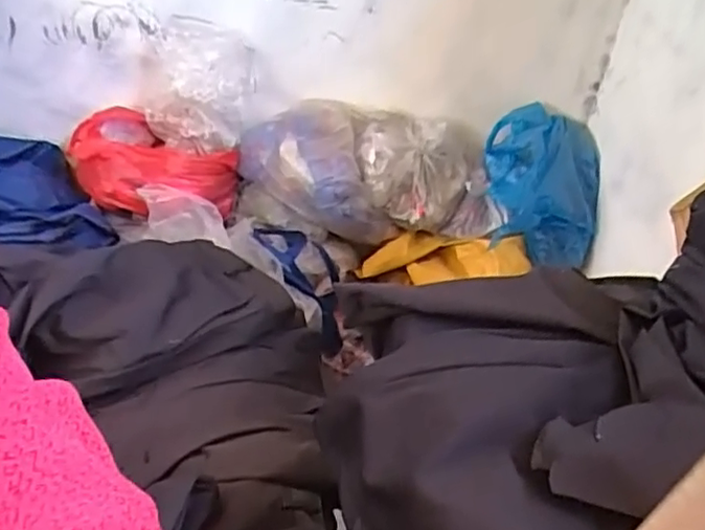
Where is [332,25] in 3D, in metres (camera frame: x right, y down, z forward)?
(-0.043, -0.508, 1.414)

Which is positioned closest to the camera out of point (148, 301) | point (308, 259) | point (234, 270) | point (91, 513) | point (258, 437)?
point (91, 513)

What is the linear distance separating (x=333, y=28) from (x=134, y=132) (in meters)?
0.50

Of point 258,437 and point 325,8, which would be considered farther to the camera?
point 325,8

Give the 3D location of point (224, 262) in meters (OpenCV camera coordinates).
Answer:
(-0.209, -0.004, 1.083)

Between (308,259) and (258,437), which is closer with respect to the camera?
(258,437)

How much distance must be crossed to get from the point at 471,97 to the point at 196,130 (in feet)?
2.02

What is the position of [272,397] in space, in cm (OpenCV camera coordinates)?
(-10.6, 17.6, 88.5)

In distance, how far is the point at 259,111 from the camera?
144.3 centimetres

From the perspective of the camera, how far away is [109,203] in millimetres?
1393

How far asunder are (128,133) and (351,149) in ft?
1.69

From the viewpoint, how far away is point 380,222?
143.4 centimetres

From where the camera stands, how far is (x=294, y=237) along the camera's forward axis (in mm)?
1369

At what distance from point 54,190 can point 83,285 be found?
0.58 meters

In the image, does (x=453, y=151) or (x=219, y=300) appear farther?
(x=453, y=151)

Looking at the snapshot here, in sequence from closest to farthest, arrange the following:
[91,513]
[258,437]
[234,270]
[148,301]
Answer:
[91,513], [258,437], [148,301], [234,270]

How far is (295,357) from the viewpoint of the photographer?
1.05m

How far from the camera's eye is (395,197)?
1418 mm

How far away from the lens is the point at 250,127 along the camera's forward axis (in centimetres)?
147.4

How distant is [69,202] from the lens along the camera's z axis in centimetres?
142.4

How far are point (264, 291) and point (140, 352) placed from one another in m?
0.20

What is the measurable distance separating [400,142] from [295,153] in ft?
0.74

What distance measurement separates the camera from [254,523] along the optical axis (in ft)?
2.49
